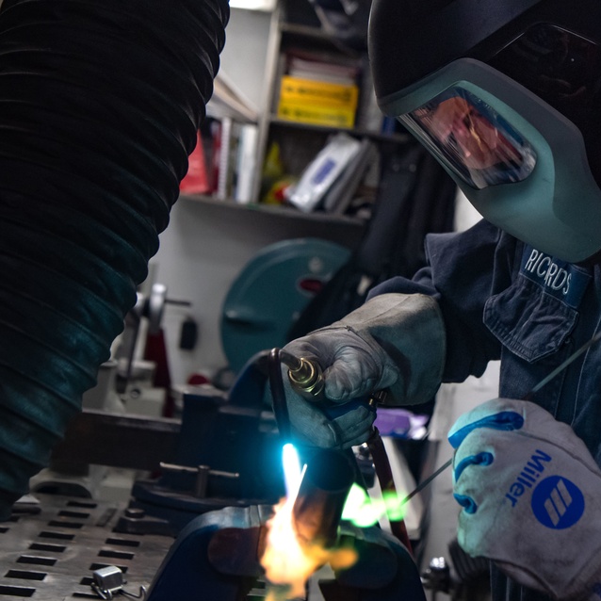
camera range to the metal pipe: 1.2 m
